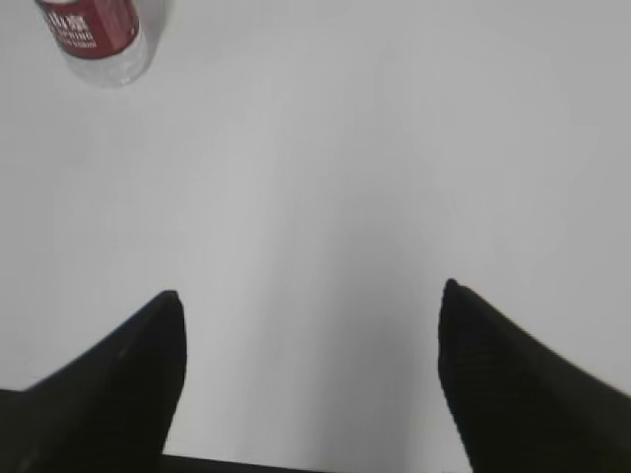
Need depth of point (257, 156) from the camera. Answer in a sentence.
I'd say 379 millimetres.
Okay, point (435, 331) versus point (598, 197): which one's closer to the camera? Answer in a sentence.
The closer one is point (435, 331).
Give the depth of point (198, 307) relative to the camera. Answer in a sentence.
Point (198, 307) sits about 325 millimetres away.
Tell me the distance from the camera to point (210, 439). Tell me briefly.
About 292 millimetres.
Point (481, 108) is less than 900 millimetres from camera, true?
yes
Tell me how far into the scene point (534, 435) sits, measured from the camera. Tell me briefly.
76 millimetres from the camera.
